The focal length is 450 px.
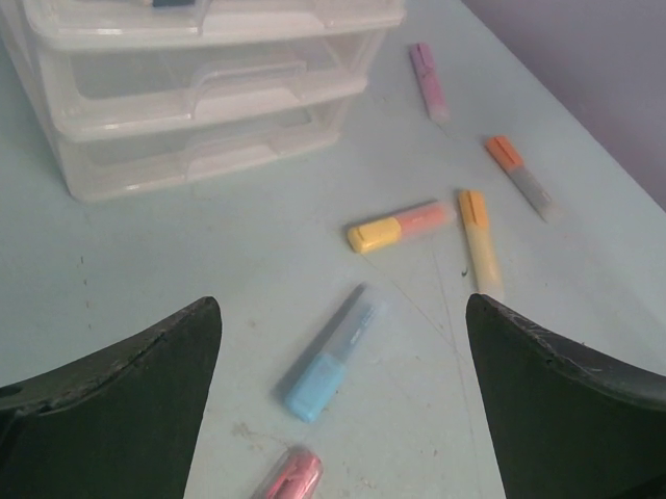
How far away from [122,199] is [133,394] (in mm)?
269

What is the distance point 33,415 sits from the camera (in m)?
0.06

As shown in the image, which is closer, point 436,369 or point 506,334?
point 506,334

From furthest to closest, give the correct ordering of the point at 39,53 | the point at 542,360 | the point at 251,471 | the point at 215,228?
the point at 215,228 → the point at 251,471 → the point at 39,53 → the point at 542,360

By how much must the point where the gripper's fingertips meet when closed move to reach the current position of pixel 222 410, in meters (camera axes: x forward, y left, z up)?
(0.134, 0.073, -0.083)

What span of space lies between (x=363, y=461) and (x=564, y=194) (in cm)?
39.7

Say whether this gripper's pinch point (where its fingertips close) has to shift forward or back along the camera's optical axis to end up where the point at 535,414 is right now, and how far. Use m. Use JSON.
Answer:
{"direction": "back", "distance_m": 0.055}

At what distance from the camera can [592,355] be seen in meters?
0.09

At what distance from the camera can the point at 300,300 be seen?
33.8 cm

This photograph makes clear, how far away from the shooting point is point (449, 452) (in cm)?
32.3

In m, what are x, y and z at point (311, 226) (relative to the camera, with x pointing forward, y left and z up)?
(0.373, 0.017, 0.019)

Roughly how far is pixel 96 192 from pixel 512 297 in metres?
0.36

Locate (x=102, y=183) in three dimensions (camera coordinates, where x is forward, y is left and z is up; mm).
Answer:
(317, 162, 46)

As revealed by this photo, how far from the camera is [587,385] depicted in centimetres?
7.4

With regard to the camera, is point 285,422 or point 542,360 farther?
point 285,422

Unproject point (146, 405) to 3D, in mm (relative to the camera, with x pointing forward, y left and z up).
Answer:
(96, 40, -33)

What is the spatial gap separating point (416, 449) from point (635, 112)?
1.875ft

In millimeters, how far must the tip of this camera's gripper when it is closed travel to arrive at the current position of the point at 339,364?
171

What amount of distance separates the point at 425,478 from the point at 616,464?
275 mm

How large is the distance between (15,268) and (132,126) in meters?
0.12

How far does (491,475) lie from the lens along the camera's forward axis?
0.33 metres

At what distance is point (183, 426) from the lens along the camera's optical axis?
4.59 inches

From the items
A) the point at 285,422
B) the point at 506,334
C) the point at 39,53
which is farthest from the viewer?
the point at 285,422

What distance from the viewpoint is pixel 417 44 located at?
0.54 metres

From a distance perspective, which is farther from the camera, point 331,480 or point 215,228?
point 215,228

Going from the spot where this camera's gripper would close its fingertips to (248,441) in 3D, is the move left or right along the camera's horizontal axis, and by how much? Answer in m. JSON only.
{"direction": "left", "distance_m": 0.056}

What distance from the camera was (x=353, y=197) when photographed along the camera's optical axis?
0.40m
